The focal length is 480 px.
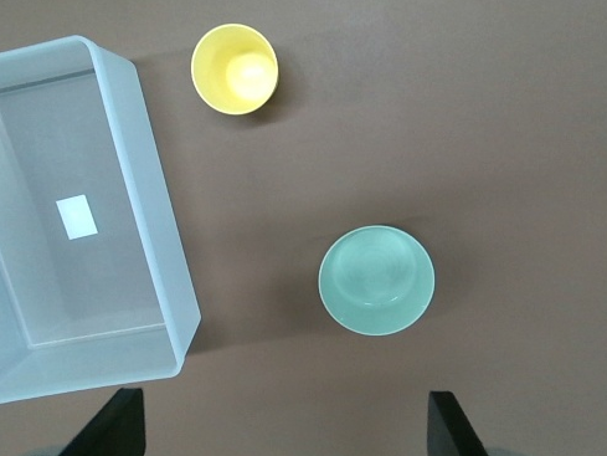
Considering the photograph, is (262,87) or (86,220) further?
(86,220)

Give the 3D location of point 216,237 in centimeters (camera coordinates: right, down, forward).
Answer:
(-9.6, 1.1, 54.0)

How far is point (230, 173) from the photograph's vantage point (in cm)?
52.2

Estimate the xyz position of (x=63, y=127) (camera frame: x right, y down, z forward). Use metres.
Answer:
(-0.258, -0.109, 0.523)

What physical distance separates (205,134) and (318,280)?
0.195 m

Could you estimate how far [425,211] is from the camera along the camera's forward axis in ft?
1.691

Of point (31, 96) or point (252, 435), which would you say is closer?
point (31, 96)

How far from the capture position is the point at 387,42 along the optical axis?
0.477 m

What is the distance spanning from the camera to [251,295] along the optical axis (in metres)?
0.554

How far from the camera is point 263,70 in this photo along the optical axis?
1.611 ft

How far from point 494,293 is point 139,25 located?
476 millimetres

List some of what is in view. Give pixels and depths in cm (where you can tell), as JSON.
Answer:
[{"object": "yellow cup", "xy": [236, 68], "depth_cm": 49.3}, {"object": "mint-green bowl", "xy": [376, 280], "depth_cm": 53.9}, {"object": "clear plastic bin", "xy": [154, 224]}]

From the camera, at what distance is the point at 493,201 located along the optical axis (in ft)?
1.663

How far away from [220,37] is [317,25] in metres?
0.105

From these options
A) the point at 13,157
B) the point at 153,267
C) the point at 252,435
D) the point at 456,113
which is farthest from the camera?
the point at 252,435

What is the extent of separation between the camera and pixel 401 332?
551 mm

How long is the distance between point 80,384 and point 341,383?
0.283m

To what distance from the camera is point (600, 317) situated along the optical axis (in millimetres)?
529
